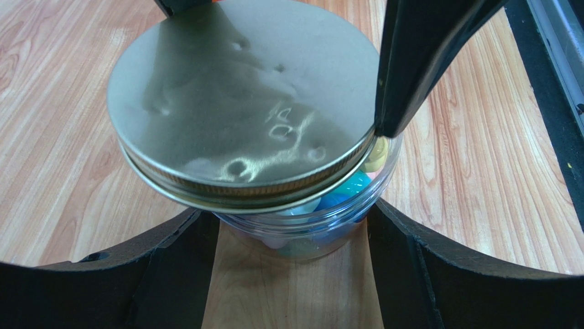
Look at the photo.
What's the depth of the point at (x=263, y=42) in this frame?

0.094 meters

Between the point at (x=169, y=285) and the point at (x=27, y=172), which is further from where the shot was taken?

the point at (x=27, y=172)

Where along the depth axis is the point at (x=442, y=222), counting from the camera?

0.153 meters

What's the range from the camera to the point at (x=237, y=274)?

0.143 meters

